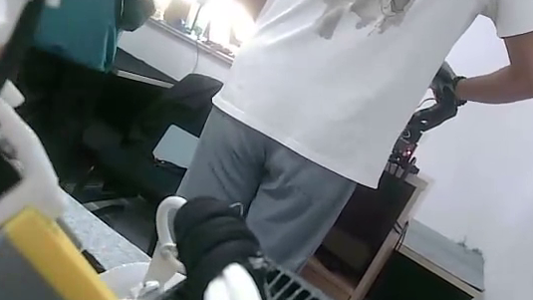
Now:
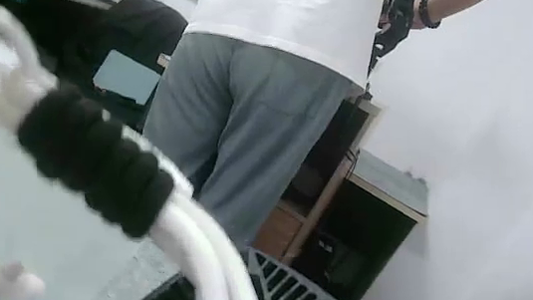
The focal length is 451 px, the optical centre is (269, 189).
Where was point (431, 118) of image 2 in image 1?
[484, 187]
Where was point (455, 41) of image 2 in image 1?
[505, 112]
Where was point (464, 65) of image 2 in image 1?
[516, 135]
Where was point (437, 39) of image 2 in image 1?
[486, 110]
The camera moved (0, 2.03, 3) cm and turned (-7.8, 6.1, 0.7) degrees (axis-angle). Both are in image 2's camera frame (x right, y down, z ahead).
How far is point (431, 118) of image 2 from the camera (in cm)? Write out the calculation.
Match in image 1: (484, 187)
Lens distortion: small
Corrected for the turn = (484, 187) rotated by (7.8, -6.1, -0.7) degrees = (429, 124)
Parallax in y = 124 - 118 = 6 px, too small to triangulate
Depth by eye ≈ 170.3 cm
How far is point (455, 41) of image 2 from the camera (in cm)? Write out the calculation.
Match in image 1: (505, 112)
Lens distortion: small
Corrected for the turn = (505, 112) rotated by (7.8, -6.1, -0.7) degrees = (452, 50)
Parallax in y = 50 - 41 = 9 px, too small to triangulate
Depth by eye ≈ 164.2 cm
